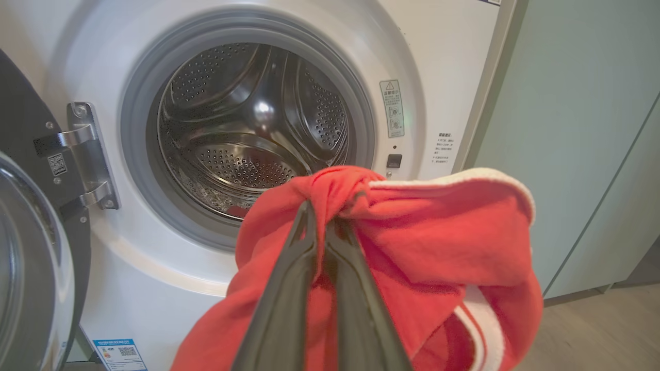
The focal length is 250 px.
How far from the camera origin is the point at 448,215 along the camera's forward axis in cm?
9.6

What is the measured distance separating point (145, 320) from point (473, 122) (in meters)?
0.62

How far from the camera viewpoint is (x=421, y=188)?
95 millimetres

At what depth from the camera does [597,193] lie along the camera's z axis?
529 millimetres

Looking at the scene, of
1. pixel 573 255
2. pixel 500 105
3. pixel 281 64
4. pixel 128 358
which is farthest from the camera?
pixel 573 255

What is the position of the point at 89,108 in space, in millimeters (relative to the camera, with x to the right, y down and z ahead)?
(-268, -79, 273)

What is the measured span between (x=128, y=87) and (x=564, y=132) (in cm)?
65.9

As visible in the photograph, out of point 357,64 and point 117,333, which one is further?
point 117,333

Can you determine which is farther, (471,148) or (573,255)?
(573,255)

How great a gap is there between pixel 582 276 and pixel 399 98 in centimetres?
81.4

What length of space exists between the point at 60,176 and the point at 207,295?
0.27m

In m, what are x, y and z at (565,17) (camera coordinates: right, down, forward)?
(0.343, -0.233, 0.340)

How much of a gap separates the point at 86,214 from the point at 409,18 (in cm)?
44.8

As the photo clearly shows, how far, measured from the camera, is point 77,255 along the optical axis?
0.908 ft

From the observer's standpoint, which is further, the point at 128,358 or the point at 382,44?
the point at 128,358

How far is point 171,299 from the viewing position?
1.336ft

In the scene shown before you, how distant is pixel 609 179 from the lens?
51.9 cm

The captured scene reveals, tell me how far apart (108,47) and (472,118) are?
0.46 meters

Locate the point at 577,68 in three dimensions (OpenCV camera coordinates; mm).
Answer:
(397, -175, 378)

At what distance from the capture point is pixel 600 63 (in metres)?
0.39

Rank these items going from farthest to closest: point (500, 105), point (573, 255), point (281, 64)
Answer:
point (573, 255), point (500, 105), point (281, 64)

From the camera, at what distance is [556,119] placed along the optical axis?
410 millimetres

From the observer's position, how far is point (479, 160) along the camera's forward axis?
406 millimetres
